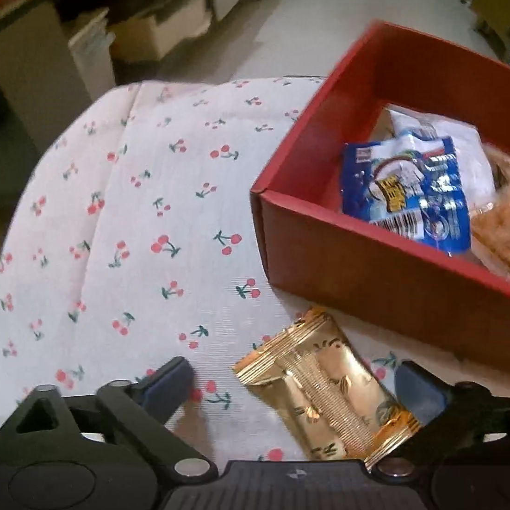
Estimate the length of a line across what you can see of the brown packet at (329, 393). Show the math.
Real size: about 4.3 cm
Endpoints: (288, 428), (364, 366)
Apparent size = sqrt((364 - 288)^2 + (428 - 366)^2) = 98 px
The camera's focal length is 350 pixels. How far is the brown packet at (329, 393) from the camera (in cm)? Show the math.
Depth = focal length * real size / apparent size = 350 * 4.3 / 98 = 15.4 cm
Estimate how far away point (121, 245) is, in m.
0.180
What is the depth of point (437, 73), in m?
0.196
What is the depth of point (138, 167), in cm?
20.2
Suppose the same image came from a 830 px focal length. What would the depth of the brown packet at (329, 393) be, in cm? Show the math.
Depth = focal length * real size / apparent size = 830 * 4.3 / 98 = 36.4 cm
